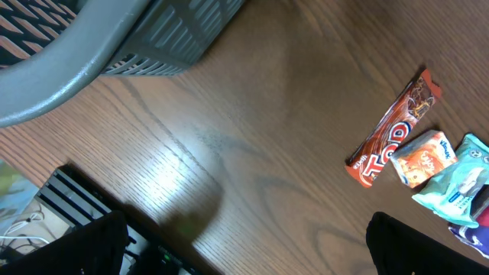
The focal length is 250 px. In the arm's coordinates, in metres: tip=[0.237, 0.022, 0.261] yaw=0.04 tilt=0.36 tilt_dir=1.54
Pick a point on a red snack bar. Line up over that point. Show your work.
Red snack bar: at (420, 95)
Going straight down, the gripper lands at: (240, 142)
Error right in the picture ≈ 0.244 m
Error up in the picture ≈ 0.070 m
Picture right, in the arm's axes = (cos(yaw), sin(yaw)) = (cos(0.04), sin(0.04)) = (0.999, 0.040)
Picture up, in the arm's axes = (-sin(yaw), cos(yaw)) = (-0.040, 0.999)
Move = error right × picture right + error up × picture up = 0.244 × (0.999, 0.040) + 0.070 × (-0.040, 0.999) = (0.241, 0.080) m
New position = tip + move = (0.237, 0.022) + (0.241, 0.080) = (0.478, 0.102) m
Length of the move = √(0.241² + 0.080²) = 0.254 m
Already lined up (within 0.02 m)? 0.254 ≥ 0.02, so no
